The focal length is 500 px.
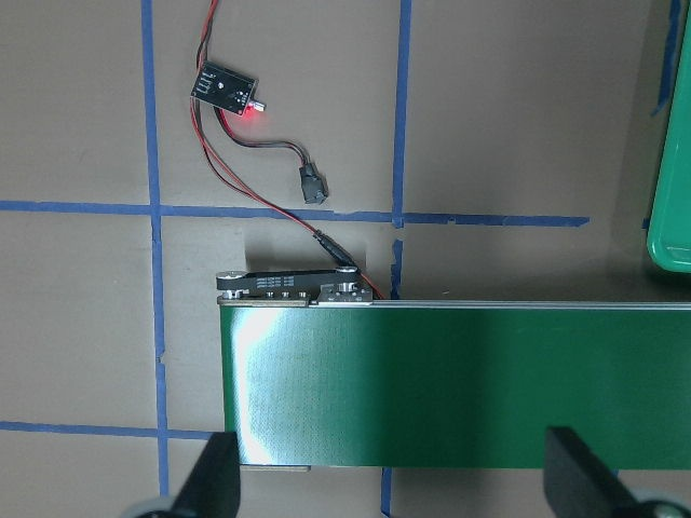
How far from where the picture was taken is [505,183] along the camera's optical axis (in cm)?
48.1

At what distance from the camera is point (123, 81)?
47.4cm

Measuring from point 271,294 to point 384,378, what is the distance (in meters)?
0.12

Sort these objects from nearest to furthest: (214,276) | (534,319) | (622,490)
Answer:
1. (622,490)
2. (534,319)
3. (214,276)

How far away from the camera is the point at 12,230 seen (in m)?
0.50

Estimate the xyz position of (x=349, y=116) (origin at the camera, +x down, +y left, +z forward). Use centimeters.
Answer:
(-13.5, 0.1, 47.4)

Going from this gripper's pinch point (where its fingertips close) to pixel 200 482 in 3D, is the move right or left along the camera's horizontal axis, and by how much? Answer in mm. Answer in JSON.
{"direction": "left", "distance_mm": 47}

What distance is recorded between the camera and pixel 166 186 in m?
0.49

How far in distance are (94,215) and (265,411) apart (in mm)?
258

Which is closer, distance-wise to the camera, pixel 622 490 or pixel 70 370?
pixel 622 490

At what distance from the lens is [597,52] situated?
0.46 metres

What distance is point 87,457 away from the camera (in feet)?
1.78

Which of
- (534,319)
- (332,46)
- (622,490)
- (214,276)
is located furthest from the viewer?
(214,276)

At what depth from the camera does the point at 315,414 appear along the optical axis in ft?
1.46

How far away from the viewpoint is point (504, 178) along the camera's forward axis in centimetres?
48.0

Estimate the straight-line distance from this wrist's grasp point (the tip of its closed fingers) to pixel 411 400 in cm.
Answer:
29.1

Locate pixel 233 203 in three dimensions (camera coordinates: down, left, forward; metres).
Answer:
(-0.054, 0.114, 0.491)

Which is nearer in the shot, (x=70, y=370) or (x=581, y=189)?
(x=581, y=189)

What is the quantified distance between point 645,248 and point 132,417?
0.55 m

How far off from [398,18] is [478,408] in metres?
0.36

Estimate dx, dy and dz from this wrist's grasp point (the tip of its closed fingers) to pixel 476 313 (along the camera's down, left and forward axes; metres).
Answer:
(-0.011, -0.096, 0.266)

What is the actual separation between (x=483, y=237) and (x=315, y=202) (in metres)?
0.17

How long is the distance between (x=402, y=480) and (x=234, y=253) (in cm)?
30.0

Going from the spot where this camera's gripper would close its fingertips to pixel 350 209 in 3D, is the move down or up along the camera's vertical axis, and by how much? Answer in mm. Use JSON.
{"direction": "up", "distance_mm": 106}

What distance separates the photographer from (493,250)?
0.49m

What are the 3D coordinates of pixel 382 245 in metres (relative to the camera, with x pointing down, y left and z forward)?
(-0.013, -0.032, 0.494)

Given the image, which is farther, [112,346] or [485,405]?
[112,346]
